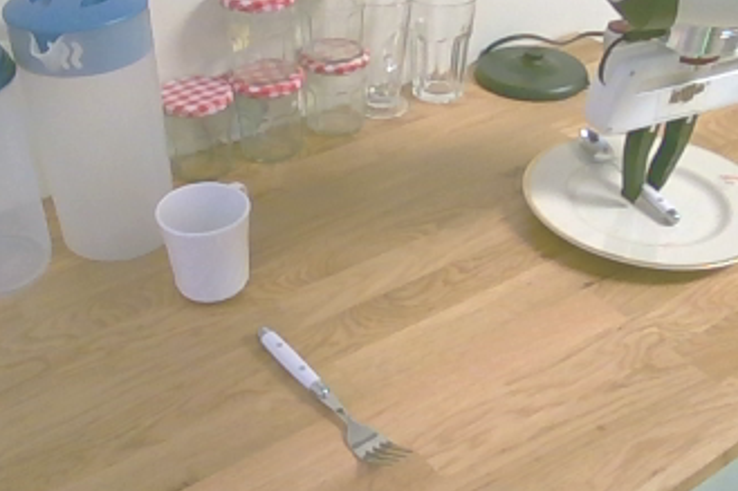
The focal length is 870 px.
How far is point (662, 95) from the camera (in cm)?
81.3
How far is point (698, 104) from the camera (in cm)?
84.5
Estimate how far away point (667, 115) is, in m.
0.83
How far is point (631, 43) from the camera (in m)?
0.78
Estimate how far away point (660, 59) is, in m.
0.78
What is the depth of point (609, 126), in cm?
80.3
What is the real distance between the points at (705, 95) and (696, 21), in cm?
19.5
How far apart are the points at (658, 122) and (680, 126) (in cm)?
4.4
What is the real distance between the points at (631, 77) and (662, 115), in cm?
7.3
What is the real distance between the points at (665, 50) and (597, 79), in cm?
6.8
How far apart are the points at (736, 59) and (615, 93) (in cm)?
15.1
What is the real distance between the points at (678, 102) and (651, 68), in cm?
6.5
